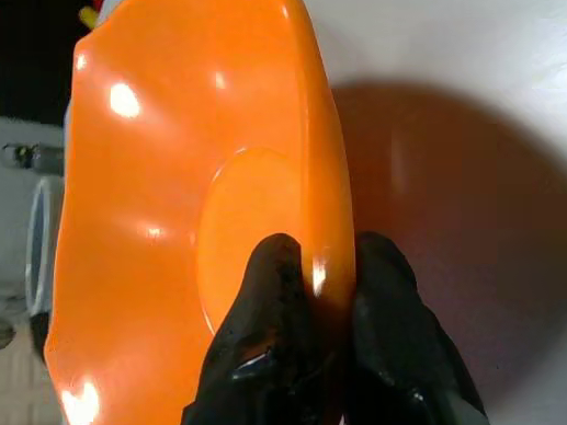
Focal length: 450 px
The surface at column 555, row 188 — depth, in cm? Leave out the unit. 9.9
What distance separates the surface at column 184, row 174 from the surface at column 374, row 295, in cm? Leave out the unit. 15.1
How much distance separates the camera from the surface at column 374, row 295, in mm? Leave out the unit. 69
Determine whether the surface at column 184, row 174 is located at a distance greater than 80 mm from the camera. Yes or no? yes
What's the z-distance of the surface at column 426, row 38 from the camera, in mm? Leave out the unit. 131
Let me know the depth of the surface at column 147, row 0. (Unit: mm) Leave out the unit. 158
